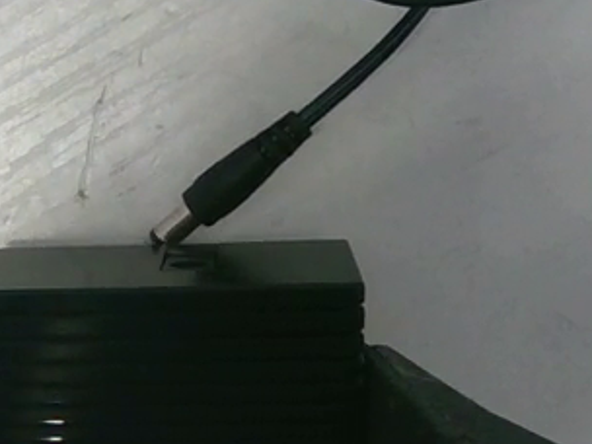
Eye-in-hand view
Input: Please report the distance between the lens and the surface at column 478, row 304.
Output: 16.5 cm
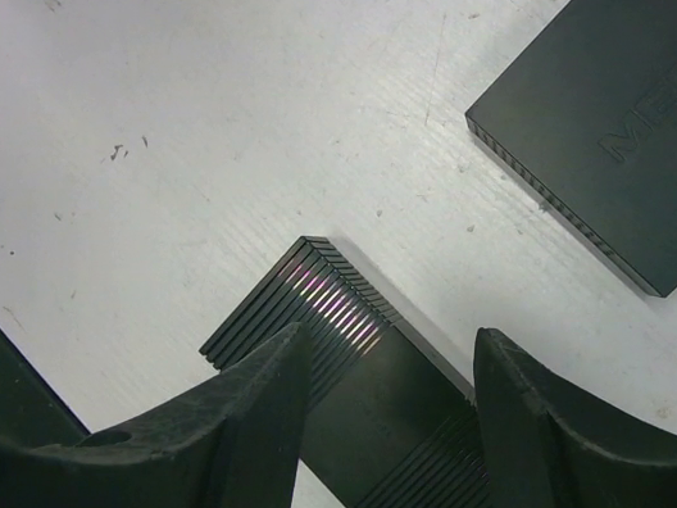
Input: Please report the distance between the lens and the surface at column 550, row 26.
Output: 19.9 cm
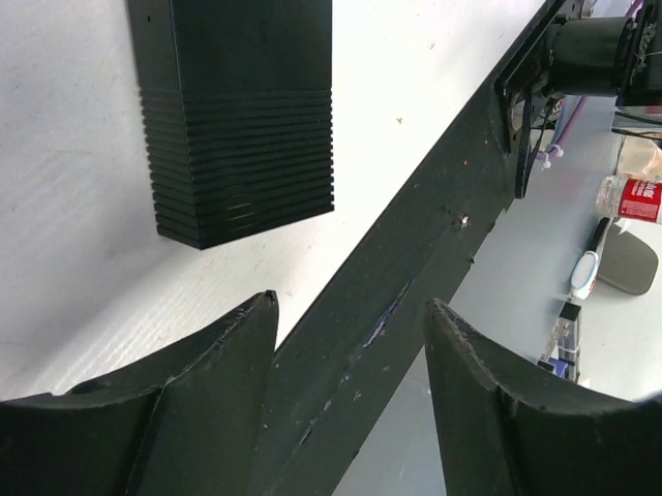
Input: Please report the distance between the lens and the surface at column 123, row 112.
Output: 14.9 cm
